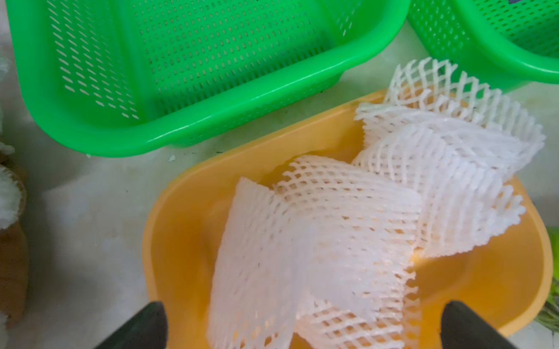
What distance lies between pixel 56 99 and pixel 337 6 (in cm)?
23.5

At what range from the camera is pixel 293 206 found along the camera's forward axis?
19.5cm

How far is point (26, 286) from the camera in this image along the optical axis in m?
0.232

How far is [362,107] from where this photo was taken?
0.614 feet

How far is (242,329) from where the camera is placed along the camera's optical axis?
0.180 m

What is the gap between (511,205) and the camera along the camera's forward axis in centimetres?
15.5

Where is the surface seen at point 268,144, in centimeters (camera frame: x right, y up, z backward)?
(-0.6, 2.1, -20.3)

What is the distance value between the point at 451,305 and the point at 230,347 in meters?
0.137

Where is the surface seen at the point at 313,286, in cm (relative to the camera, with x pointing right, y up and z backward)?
(2.1, -6.2, -17.3)

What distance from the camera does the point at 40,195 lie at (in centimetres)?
27.3

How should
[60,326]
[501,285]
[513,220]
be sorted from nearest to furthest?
[513,220], [501,285], [60,326]

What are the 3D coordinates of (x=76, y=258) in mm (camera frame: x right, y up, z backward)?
(-168, -64, -257)

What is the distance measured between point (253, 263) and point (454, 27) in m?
0.229

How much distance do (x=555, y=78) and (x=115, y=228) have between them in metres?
0.346

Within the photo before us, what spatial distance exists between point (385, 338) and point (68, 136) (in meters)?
0.213

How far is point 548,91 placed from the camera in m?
0.259

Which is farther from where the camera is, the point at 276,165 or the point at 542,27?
the point at 542,27

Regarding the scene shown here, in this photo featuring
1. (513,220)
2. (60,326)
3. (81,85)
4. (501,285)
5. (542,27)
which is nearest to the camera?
(513,220)

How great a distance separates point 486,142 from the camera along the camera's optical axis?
0.150m

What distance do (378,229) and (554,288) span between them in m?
0.125

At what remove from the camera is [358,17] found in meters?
0.235

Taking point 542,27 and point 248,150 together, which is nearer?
point 248,150

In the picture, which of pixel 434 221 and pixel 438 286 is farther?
pixel 438 286
